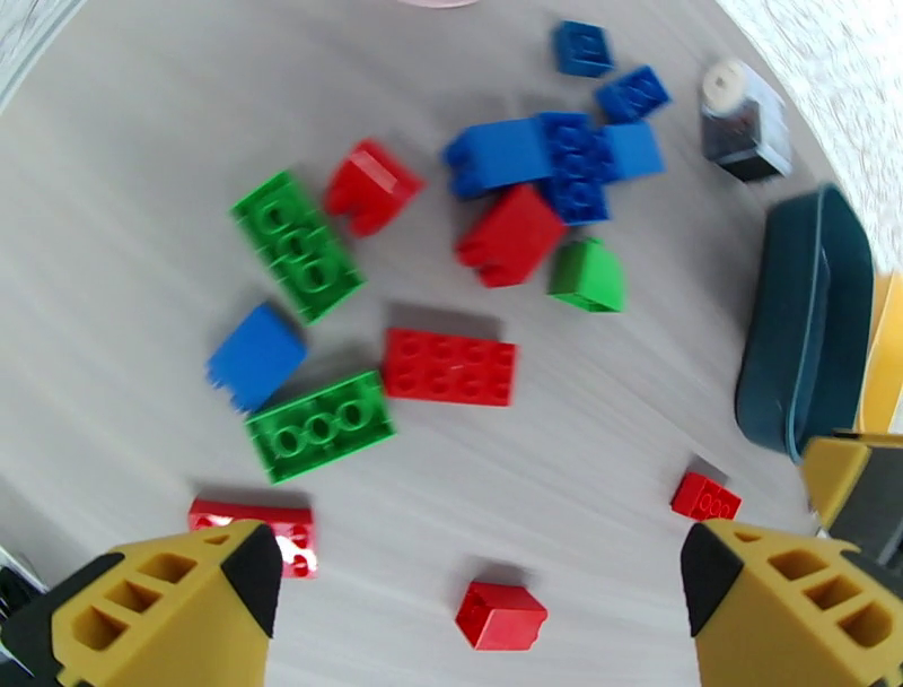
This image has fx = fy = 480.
Which way should someone move the green brick @ 283,223 so it appears centred left-to-right in the photo, with the camera unchanged?
Answer: Right
If the dark teal container @ 797,347 stays put, which way does the green brick @ 283,223 go to reach it, right or left?
Answer: Right
In this photo, which way must the green brick @ 283,223 travel vertically to reach the dark teal container @ 797,347: up or down?
Answer: Down
Suppose the gripper extends 0.24 m forward. Do the fingertips end up beyond the point level with the green brick @ 283,223? Yes or no?
Answer: Yes
